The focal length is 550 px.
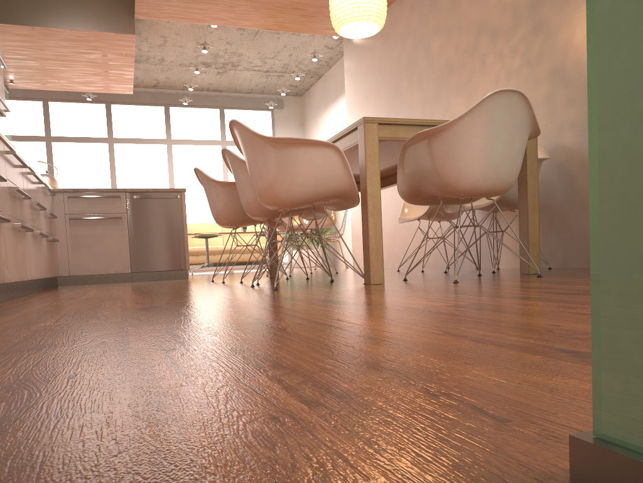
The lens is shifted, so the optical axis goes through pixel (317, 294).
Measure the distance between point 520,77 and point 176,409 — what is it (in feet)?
14.1

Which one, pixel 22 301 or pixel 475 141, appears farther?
pixel 22 301

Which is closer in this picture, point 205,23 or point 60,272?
point 60,272

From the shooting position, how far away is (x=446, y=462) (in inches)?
14.5

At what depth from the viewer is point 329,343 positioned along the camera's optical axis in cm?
92

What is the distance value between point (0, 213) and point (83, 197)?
240cm

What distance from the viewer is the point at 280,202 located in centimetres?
279

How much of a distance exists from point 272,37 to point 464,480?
28.6 feet

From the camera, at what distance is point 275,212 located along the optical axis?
3453 millimetres

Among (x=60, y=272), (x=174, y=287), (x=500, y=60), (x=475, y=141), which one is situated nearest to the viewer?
(x=475, y=141)

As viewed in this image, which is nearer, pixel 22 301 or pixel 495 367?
pixel 495 367

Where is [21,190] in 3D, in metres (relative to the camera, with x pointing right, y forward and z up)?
(-1.71, 3.20, 0.61)

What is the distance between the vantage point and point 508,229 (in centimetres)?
434

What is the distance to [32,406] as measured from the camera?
1.90 feet

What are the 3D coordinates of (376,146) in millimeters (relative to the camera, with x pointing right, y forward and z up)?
(288, 2698, 725)

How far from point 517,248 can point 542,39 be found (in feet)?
4.85

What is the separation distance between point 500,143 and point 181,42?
6.93 meters

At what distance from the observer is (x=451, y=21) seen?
4.88 meters

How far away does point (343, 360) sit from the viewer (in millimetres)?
757

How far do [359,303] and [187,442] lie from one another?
4.13 ft

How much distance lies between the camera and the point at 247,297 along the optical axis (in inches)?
87.8

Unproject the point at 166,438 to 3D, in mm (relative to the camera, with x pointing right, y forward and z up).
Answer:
(-123, 450, -116)

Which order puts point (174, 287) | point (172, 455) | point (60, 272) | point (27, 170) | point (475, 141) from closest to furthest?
point (172, 455) < point (475, 141) < point (174, 287) < point (27, 170) < point (60, 272)
